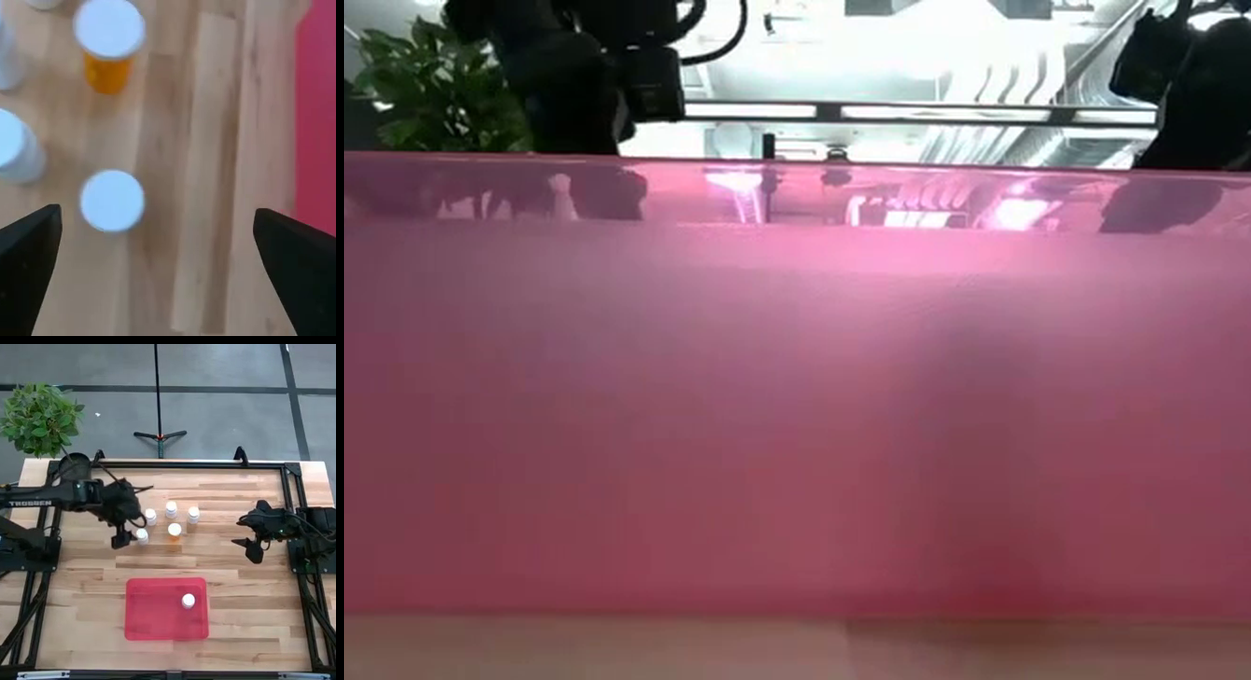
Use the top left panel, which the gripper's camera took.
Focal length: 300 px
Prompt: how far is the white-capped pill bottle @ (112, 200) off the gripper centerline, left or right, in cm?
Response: left by 2.4

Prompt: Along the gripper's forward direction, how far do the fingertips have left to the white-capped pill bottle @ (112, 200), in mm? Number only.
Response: 62

